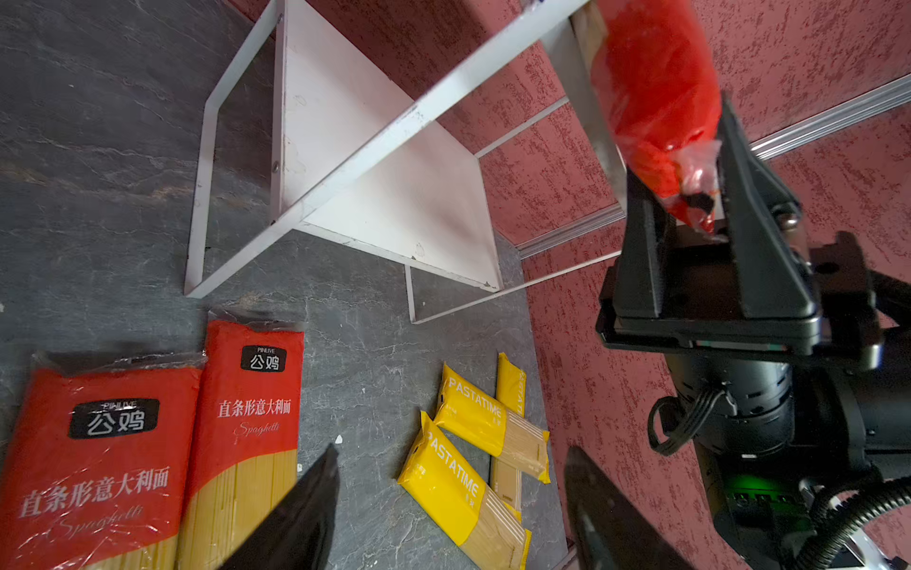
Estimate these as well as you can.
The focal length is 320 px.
(1) After a 0.03 m push forward along its pointing axis, is the end effector still shy of the red pack located at column 99, row 448? True or false?
Solution: true
(2) how far the yellow PASTATIME pack located at column 469, row 412 from gripper fingers
Use meters. Just the number.
Solution: 0.437
(3) Left/right offset of the red pack located at column 99, row 448 with respect to the end effector? Use meters. Just the number. Positive means right.
Solution: -0.218
